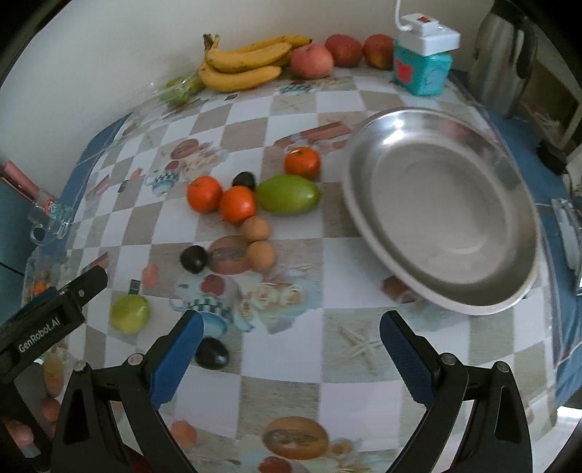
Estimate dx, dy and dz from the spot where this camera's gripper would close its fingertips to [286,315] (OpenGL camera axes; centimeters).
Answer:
(-0.4, -1.8, -5.1)

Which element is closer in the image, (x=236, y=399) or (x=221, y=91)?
(x=236, y=399)

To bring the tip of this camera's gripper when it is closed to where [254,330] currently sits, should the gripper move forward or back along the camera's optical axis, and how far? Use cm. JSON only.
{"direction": "forward", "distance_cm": 5.1}

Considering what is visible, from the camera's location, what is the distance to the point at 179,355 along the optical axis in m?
0.078

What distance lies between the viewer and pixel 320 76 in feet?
0.961

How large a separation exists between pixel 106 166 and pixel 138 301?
37.8 cm

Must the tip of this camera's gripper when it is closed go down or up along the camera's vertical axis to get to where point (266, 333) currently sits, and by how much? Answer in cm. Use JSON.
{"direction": "down", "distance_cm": 3.3}

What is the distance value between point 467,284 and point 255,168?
0.838 feet

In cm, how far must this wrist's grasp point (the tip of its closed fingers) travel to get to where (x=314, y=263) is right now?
7.0

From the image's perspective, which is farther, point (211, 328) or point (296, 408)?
point (211, 328)

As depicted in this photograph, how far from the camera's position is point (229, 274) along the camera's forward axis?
0.203 meters

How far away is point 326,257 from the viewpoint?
0.192 m

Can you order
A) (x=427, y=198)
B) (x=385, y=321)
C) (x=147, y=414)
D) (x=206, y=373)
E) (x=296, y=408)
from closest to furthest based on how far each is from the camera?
(x=147, y=414)
(x=385, y=321)
(x=296, y=408)
(x=206, y=373)
(x=427, y=198)

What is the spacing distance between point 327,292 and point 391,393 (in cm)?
10.5

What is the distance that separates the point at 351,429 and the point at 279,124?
34.6 cm

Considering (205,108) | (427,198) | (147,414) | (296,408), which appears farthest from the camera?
(205,108)

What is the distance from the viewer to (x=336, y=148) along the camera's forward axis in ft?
0.768

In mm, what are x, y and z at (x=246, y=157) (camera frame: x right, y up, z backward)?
(-53, 114, -253)

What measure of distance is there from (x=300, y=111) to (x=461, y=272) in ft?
0.921

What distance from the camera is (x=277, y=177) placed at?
19.7 cm

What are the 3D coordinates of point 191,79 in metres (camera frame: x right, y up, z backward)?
(-0.197, 0.340, -0.315)

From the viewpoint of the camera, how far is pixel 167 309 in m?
0.201

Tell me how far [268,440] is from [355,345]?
0.367ft

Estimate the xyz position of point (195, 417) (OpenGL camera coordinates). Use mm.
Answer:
(-90, -159, -155)

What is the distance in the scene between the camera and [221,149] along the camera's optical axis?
0.269 metres

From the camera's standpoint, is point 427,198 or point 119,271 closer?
point 427,198

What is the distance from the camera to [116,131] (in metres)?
0.424
